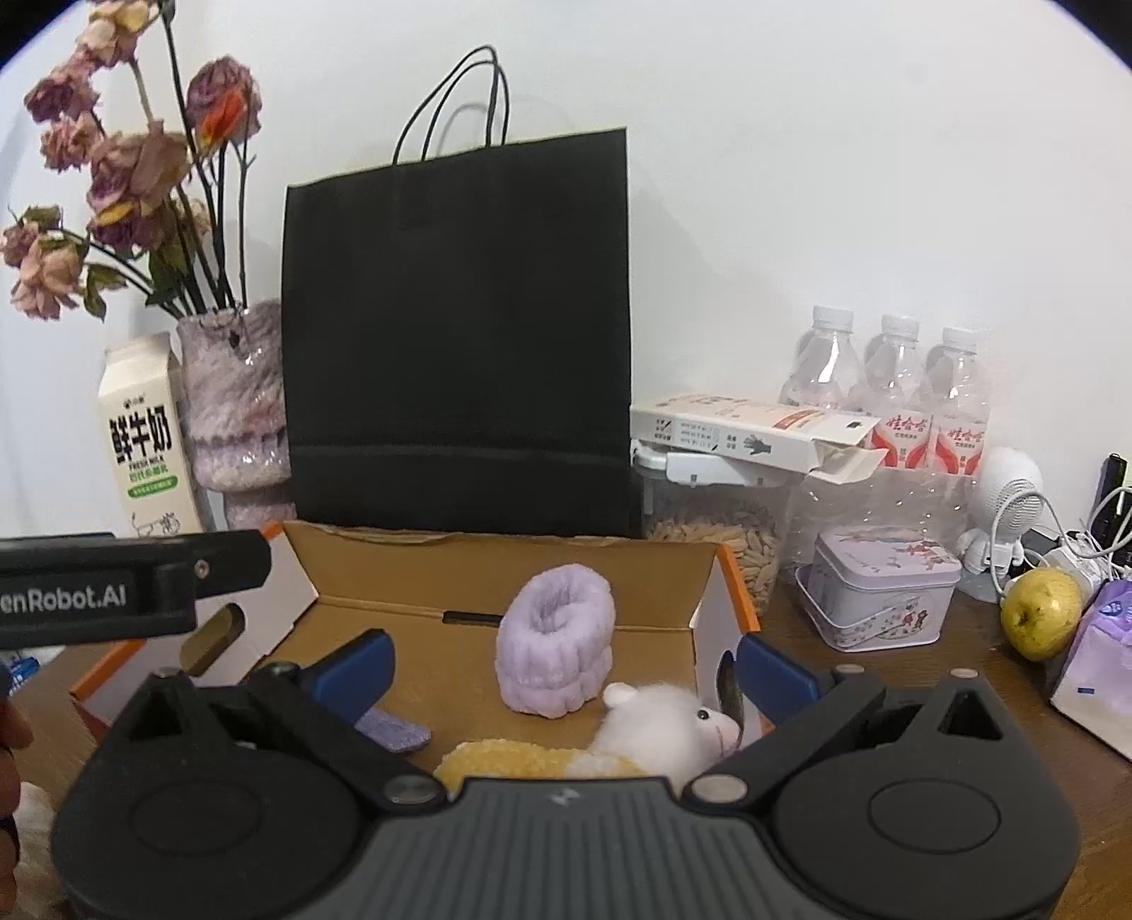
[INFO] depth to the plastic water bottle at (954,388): 0.338 m
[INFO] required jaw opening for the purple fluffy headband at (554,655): 0.061 m
